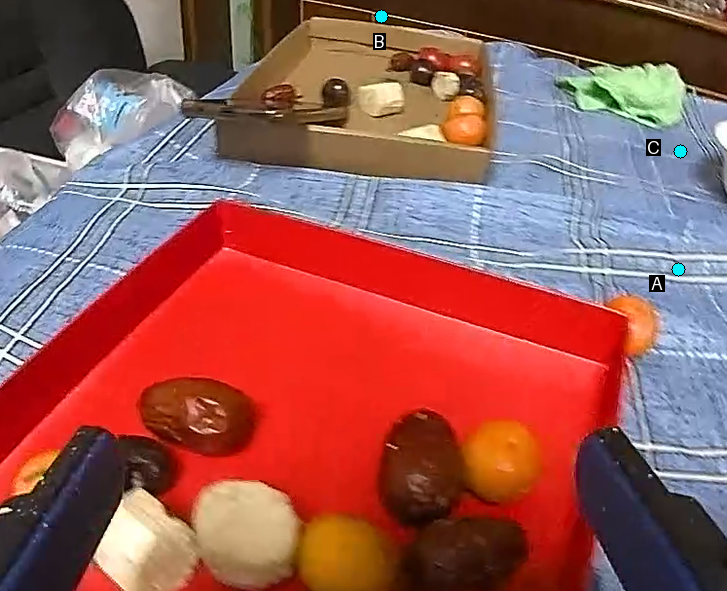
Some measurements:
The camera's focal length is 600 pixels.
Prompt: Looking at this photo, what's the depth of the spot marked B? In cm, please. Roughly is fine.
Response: around 100 cm

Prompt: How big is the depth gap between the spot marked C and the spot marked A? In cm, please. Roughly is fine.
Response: around 16 cm

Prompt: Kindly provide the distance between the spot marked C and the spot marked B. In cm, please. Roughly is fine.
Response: around 67 cm

